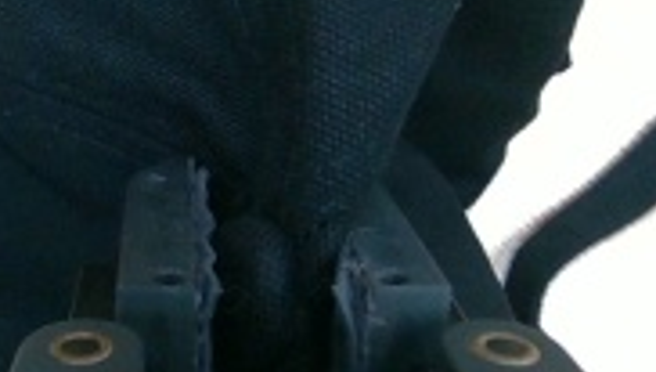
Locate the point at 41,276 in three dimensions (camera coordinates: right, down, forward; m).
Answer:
(-0.045, 0.014, 0.119)

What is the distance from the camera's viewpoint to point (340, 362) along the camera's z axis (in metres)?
0.08

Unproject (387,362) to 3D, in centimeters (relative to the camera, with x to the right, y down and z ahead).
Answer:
(0.5, 1.7, 7.9)

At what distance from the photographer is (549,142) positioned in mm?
221

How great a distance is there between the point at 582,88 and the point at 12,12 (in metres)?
0.16

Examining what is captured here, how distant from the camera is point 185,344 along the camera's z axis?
0.248 ft

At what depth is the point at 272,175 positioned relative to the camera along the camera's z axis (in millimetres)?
95

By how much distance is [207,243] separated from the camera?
0.283 feet

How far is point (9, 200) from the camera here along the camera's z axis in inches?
4.64

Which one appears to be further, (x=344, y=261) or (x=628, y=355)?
(x=628, y=355)

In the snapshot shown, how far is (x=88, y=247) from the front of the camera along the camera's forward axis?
0.12 m

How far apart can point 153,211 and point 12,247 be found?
4.3 cm

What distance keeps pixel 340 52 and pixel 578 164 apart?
146 mm

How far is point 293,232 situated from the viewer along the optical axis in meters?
0.09

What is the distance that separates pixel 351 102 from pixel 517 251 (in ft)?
0.45

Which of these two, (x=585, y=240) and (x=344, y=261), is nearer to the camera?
(x=344, y=261)

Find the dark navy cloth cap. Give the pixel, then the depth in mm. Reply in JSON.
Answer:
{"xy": [214, 12], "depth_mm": 100}
